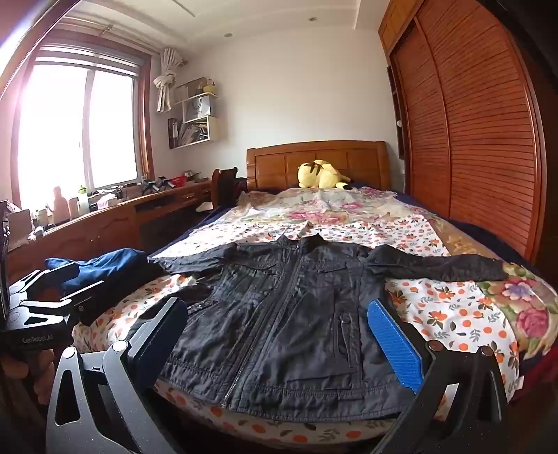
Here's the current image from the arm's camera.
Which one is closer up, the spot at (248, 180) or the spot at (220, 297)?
The spot at (220, 297), by the look of it.
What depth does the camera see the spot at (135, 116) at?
Maybe 148.6 cm.
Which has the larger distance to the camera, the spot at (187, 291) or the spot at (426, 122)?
The more distant is the spot at (426, 122).
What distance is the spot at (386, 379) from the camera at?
That's 20.4 cm.
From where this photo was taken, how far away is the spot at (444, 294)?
About 37.5 cm.
